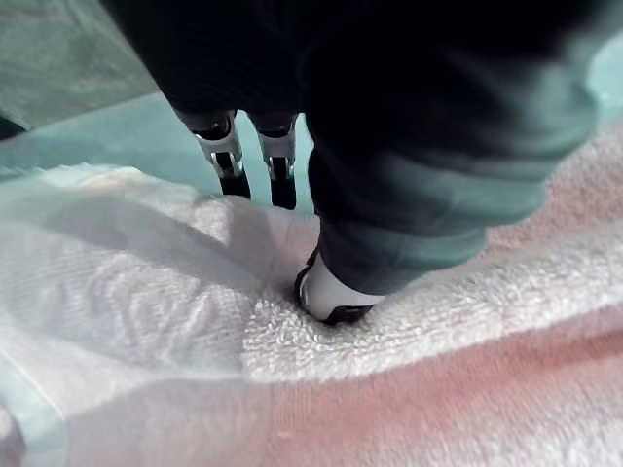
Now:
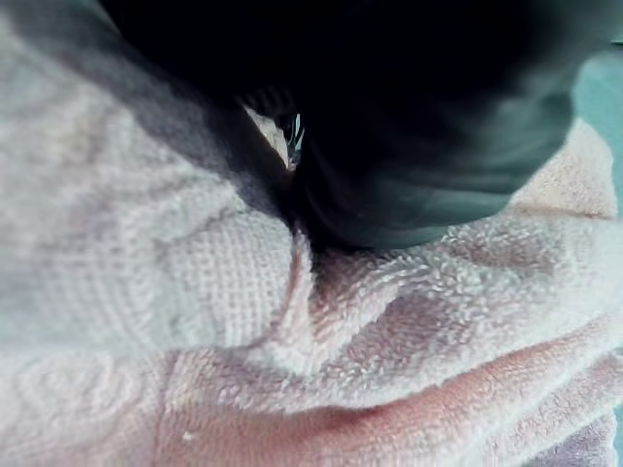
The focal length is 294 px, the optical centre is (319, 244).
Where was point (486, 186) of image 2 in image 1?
moved
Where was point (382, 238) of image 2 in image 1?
moved
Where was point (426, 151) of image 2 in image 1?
moved
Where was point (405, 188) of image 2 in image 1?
moved
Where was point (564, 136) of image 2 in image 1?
moved
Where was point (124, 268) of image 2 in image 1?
moved
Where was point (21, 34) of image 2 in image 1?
out of view
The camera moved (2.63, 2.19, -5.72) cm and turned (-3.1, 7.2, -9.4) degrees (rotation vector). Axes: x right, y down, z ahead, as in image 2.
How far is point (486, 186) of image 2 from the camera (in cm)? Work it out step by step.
In image 1: it moved, so can't triangulate
Depth: about 6.4 cm
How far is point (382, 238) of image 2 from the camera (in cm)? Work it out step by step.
In image 1: it moved, so can't triangulate
Depth: about 6.4 cm
